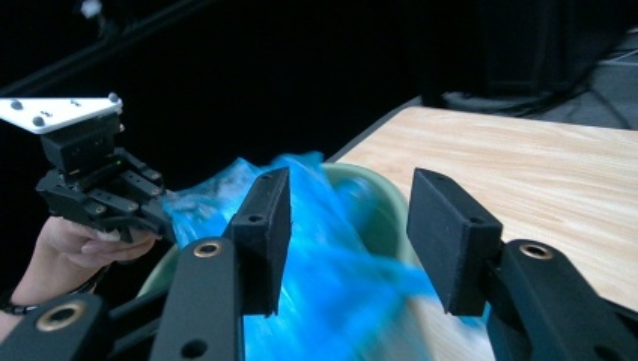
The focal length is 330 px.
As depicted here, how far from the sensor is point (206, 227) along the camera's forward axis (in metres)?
0.216

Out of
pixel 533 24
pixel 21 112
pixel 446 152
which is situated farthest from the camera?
pixel 533 24

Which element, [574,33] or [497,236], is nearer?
[497,236]

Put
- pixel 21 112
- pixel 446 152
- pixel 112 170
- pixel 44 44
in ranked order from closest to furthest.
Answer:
1. pixel 21 112
2. pixel 112 170
3. pixel 446 152
4. pixel 44 44

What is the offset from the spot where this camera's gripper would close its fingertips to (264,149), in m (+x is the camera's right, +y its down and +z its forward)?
(-0.228, -0.129, 1.208)

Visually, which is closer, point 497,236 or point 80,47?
point 497,236

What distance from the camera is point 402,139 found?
659mm

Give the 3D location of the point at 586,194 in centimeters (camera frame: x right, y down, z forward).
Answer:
(31.9, 1.7, 38.7)

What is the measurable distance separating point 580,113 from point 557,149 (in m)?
1.219

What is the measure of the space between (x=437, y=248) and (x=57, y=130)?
27.3 cm

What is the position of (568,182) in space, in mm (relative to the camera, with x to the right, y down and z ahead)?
(316, 3, 411)

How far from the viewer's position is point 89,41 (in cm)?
92.0

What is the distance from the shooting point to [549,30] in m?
1.309

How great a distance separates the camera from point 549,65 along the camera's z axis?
54.93 inches

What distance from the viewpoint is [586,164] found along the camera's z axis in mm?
421

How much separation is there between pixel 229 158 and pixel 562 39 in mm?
1439

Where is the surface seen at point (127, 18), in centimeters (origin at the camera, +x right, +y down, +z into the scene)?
(-55.3, -46.7, 93.8)

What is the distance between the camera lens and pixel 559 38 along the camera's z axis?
133.8 cm

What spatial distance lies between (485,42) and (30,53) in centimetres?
164.6

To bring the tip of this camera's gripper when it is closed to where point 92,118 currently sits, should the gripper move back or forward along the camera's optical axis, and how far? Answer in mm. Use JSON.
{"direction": "forward", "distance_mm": 144}

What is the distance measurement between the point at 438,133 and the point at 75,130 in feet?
1.843

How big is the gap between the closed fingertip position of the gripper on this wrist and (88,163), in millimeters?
250

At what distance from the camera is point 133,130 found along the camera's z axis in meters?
1.035

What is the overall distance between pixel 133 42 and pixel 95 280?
33.58 inches

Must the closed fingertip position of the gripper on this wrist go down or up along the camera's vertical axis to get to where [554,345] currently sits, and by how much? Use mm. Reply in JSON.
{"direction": "down", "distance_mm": 17}

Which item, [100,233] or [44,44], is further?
[44,44]

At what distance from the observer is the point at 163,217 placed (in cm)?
23.4
